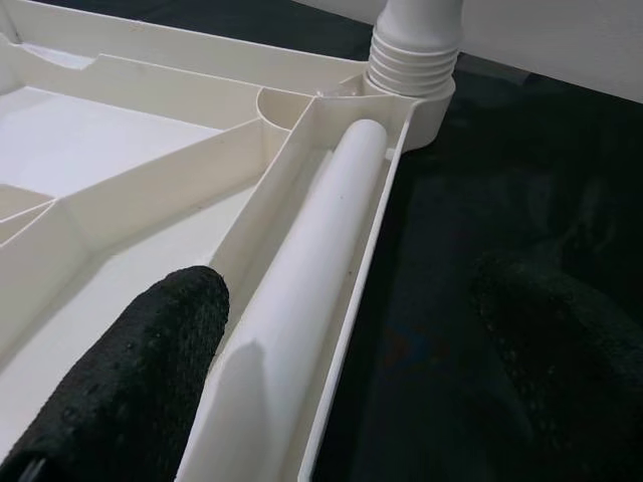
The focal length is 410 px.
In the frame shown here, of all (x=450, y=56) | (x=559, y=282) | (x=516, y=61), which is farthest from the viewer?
(x=516, y=61)

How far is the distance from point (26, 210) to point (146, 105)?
0.12 meters

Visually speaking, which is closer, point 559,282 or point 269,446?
point 559,282

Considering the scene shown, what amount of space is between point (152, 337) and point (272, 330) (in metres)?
0.06

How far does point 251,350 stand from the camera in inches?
4.74

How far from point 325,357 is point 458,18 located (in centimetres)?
18.6

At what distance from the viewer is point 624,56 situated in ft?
1.19

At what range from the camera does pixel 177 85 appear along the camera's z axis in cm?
24.7

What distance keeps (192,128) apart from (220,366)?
0.577 feet

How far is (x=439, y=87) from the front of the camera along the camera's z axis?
0.738 ft

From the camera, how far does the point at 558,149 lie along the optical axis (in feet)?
0.87

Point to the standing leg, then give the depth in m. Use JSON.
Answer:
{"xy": [412, 60], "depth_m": 0.213}

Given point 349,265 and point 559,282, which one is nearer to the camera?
point 559,282

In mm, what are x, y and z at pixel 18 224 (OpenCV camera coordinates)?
(-116, -7, 156)

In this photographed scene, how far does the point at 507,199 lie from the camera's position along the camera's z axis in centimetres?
22.9

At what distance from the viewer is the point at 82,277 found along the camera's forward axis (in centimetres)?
17.2

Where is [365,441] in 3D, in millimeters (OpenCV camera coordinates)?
(15, 67, 138)

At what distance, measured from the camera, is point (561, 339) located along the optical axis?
2.75 inches
